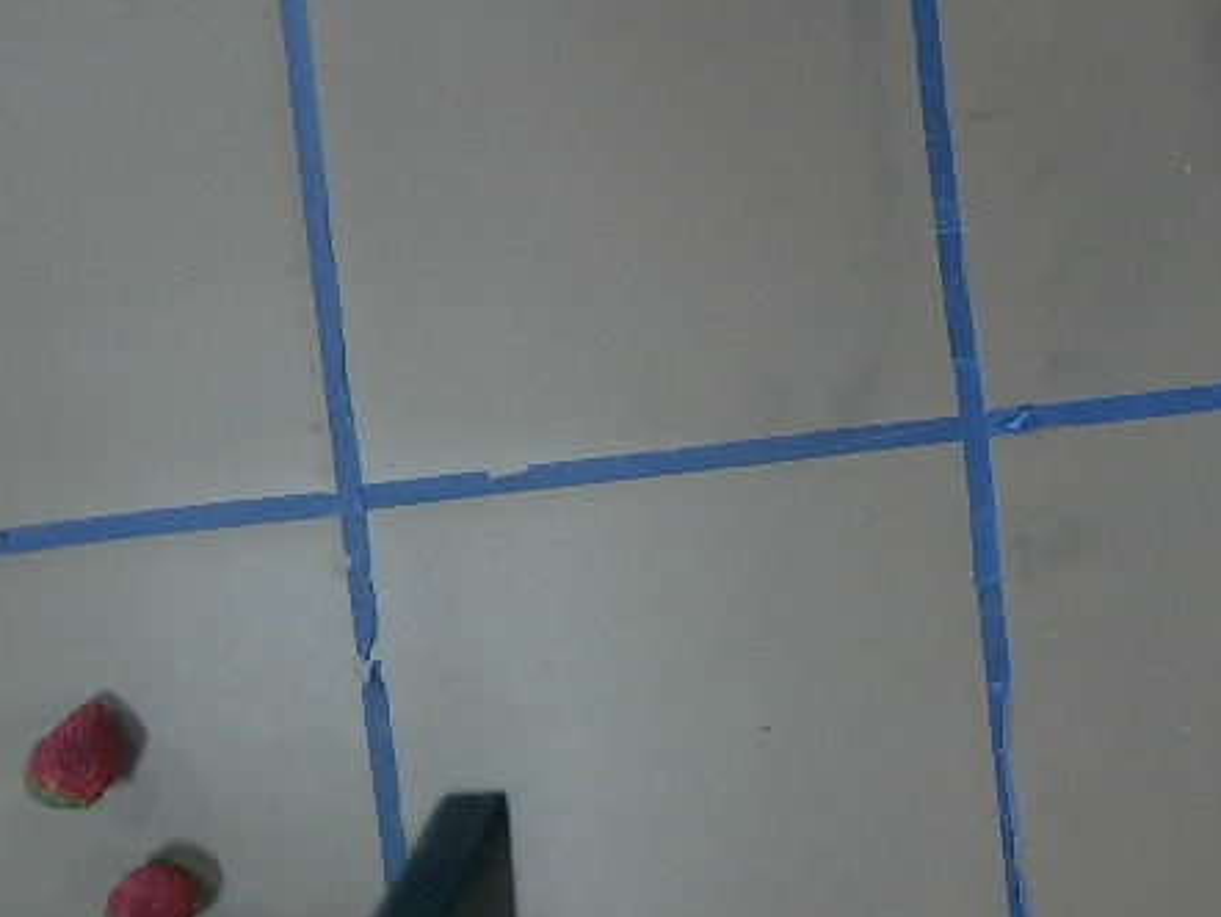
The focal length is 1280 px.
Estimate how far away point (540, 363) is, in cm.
49.7
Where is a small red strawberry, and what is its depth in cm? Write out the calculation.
Position in the image: (78, 758)
Edge pixels: (49, 731), (106, 788)
Size in the image = √((106 − 49)² + (788 − 731)²) = 81 px
Real size ≈ 3.0 cm
Depth = focal length × real size ÷ size in the image = 1280 × 3.0 ÷ 81 = 47.4 cm
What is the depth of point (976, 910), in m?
0.505
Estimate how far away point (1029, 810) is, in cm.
50.3
